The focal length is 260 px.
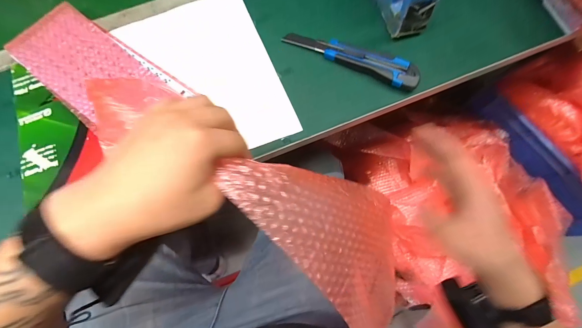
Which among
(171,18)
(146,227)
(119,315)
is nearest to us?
(146,227)

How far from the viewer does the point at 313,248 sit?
0.768ft

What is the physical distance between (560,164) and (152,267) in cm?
105.1

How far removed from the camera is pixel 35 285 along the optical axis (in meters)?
0.154

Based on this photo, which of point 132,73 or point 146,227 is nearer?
point 146,227

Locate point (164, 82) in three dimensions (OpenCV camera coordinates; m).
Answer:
(-0.189, -0.122, 0.390)

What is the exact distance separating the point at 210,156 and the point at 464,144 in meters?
0.915

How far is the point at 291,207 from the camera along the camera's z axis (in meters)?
0.230

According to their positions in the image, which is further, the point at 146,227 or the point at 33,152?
the point at 33,152

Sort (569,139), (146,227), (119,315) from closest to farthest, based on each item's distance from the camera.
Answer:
1. (146,227)
2. (119,315)
3. (569,139)

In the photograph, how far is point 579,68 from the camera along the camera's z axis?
0.707 meters

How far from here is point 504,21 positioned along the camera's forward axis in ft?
1.517

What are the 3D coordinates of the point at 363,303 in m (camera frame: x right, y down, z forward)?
(0.083, 0.159, 0.297)

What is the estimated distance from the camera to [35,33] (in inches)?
16.67

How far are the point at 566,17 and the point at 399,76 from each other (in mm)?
274

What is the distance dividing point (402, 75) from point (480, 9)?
0.913 feet

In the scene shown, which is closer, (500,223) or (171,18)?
(171,18)

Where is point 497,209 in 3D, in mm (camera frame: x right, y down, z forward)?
(615, 137, 775)

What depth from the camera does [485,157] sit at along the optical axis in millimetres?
817

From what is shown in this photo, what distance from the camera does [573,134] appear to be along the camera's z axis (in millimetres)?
703

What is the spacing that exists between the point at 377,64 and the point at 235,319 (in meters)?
0.431

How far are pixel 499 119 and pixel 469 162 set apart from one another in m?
0.158

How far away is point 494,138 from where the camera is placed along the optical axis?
2.673ft
